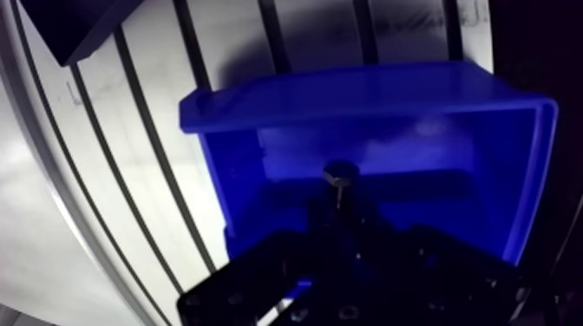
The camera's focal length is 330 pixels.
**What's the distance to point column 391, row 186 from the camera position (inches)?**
8.1 in.

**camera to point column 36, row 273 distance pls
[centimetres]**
35.3 cm, roughly.

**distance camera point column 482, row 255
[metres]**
Point column 482, row 255 sits about 0.108 m away.

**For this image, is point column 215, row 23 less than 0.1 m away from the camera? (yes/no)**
No

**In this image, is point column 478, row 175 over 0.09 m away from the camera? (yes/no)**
Yes

